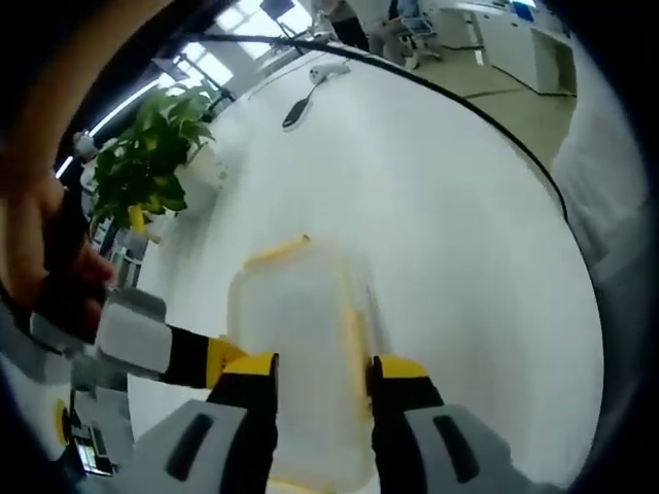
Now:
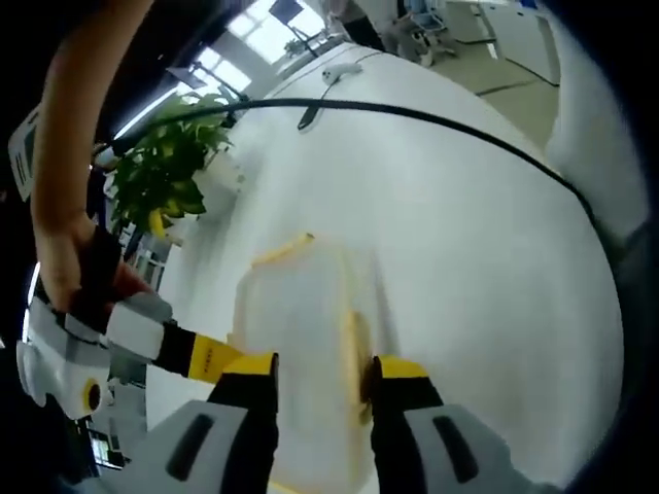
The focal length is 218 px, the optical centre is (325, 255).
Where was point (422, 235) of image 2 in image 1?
[411, 238]
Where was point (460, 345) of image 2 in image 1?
[449, 340]
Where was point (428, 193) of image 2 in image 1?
[416, 198]
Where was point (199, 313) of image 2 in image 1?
[179, 312]
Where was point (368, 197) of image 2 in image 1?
[356, 199]
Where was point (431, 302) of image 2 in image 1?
[421, 301]
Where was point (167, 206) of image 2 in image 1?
[149, 201]
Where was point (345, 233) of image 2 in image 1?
[334, 233]
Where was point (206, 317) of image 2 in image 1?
[187, 316]
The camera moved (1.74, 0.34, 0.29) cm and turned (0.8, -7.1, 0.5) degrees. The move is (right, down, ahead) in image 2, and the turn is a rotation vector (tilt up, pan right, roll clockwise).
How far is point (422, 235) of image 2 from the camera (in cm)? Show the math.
Match in image 1: (411, 238)
Lens distortion: too large to triangulate
Depth by eye: about 17.7 cm
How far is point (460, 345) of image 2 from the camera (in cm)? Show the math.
Match in image 1: (449, 340)
Lens distortion: too large to triangulate
Depth by eye: about 12.3 cm
